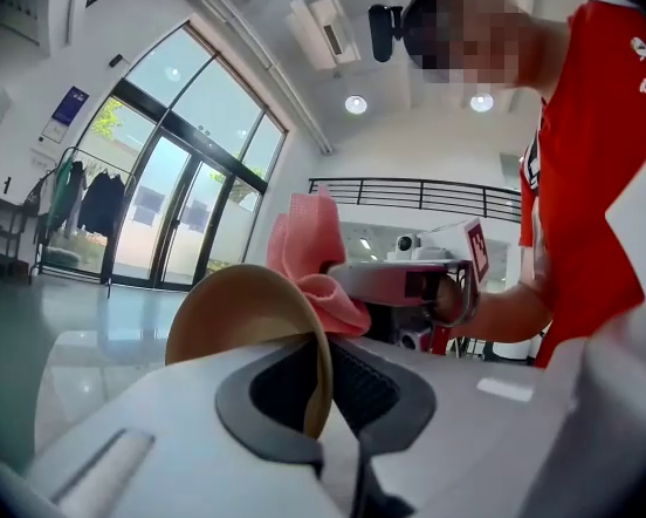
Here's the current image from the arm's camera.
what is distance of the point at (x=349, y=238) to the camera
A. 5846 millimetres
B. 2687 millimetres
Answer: A
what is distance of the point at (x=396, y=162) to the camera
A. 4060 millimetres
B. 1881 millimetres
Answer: A
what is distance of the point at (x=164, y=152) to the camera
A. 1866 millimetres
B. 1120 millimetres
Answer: A
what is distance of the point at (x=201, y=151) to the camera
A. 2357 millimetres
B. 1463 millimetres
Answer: A
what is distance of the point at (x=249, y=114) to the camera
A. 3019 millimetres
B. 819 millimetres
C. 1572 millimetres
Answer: A
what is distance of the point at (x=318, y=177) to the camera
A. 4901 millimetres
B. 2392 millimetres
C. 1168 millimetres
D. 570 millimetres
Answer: A
